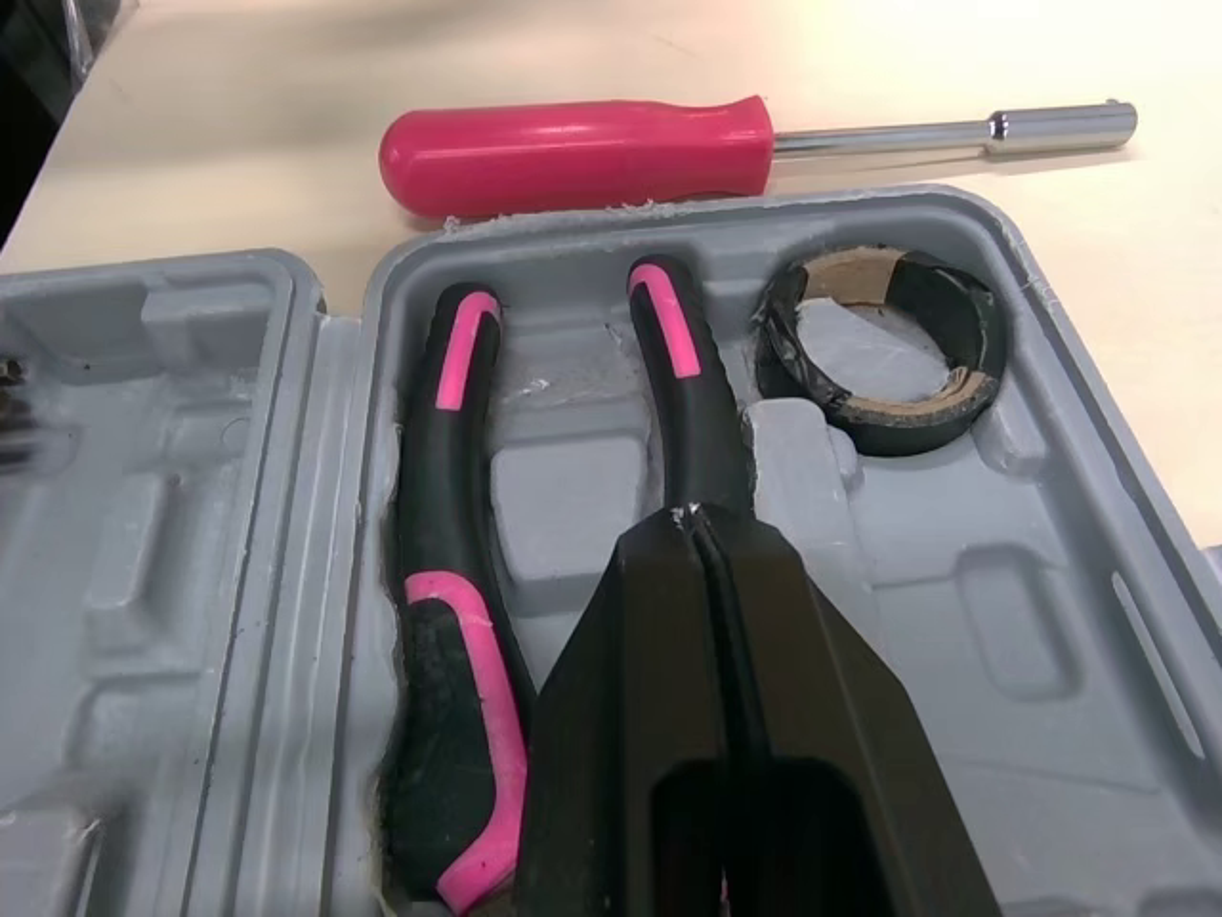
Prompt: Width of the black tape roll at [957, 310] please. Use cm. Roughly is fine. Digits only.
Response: 4

